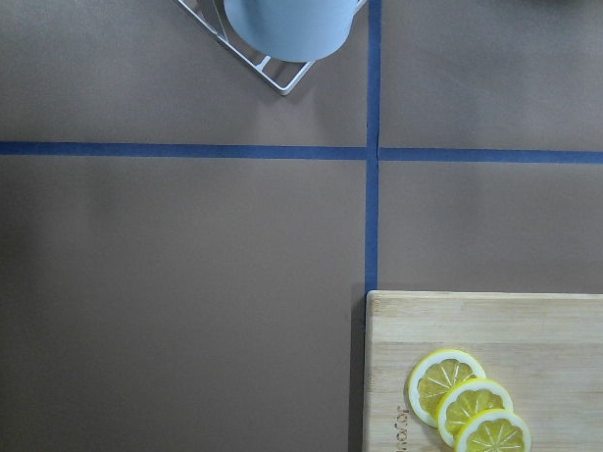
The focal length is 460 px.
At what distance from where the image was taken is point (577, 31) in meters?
0.357

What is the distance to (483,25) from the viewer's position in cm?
35.5

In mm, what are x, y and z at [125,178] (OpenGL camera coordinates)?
(-133, 36, -346)

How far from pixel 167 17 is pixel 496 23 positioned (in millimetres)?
253

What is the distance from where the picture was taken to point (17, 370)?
1.124 ft

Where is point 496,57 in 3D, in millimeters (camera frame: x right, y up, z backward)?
(151, 131, -355)

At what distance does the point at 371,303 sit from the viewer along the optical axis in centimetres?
34.0

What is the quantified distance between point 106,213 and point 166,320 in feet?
0.304

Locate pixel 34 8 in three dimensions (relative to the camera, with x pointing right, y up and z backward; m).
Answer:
(-0.201, 0.164, -0.345)

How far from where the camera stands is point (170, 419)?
0.346 m

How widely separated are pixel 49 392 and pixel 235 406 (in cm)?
14.1

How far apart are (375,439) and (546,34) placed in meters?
0.339

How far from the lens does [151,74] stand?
34.7 centimetres

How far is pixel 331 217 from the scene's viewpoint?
0.350 m

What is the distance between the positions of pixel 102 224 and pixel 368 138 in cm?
21.2

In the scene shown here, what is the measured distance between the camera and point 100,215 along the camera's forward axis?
0.345 meters

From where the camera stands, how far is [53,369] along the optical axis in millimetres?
343

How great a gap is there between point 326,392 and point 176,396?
11.4 cm
